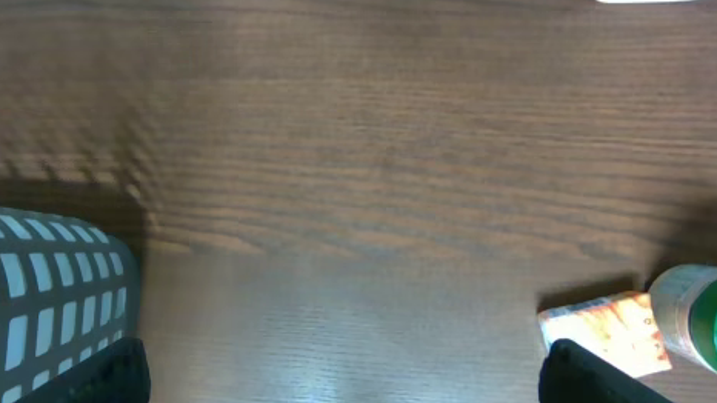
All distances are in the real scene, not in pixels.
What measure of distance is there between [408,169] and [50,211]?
303mm

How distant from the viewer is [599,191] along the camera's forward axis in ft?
1.26

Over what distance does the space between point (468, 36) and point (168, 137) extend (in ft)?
0.84

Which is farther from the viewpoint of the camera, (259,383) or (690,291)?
(259,383)

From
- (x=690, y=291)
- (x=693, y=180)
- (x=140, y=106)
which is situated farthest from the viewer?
(x=140, y=106)

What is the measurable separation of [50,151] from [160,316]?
17.1 cm

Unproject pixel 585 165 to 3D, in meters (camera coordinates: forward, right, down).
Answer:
(0.386, 0.173, -0.028)

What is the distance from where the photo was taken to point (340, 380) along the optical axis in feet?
1.29

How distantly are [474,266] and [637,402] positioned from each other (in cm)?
32.3

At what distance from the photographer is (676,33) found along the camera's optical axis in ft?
1.26

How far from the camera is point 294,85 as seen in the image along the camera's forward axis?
1.322 feet

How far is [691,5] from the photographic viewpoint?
38.5 centimetres

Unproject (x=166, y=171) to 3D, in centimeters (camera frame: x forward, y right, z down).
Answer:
(40.7, -15.9, -2.5)

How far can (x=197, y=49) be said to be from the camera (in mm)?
409

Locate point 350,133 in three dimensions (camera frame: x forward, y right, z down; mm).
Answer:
(398, -7, -55)

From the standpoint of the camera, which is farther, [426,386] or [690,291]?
[426,386]

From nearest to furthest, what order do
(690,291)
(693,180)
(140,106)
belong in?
(690,291)
(693,180)
(140,106)

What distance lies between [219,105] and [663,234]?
0.36m

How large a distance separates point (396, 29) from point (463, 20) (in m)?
0.05

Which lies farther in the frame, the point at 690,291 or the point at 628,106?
the point at 628,106

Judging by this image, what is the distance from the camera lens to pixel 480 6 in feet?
1.30

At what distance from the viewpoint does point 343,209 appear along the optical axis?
15.61 inches

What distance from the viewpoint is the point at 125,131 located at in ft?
1.35
